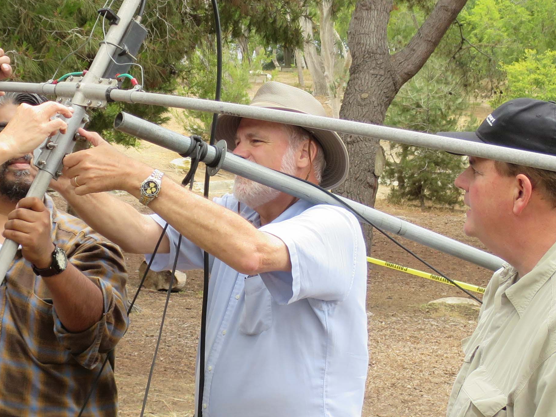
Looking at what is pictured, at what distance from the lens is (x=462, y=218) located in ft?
74.9

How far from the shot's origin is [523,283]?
223cm

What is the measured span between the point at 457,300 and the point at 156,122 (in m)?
4.62

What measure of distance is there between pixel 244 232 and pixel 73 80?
786 mm

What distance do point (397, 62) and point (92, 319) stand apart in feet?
39.1

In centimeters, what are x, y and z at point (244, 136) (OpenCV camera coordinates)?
(-9, -19, 283)

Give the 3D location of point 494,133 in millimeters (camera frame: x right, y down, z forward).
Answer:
(474, -165, 2355)

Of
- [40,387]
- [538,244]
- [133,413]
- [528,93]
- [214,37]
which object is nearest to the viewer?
[538,244]

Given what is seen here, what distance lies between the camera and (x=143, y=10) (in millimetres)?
2930

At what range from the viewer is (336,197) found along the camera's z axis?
271cm

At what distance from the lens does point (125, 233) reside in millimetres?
2933

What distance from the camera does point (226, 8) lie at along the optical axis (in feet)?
32.2

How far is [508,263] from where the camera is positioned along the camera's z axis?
2379 millimetres

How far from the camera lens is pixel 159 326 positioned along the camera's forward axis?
10588mm

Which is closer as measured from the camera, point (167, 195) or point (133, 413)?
point (167, 195)

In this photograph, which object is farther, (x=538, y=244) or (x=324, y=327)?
(x=324, y=327)

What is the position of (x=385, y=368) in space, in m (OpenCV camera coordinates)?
(1.04, 1.55, 10.43)

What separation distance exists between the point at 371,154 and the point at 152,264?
36.9ft

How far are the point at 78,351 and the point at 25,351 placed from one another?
0.14 m

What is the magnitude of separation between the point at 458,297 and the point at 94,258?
11913 mm

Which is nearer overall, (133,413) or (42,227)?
(42,227)

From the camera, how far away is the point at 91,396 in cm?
271

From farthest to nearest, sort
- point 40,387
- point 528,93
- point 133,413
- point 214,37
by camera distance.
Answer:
1. point 528,93
2. point 214,37
3. point 133,413
4. point 40,387
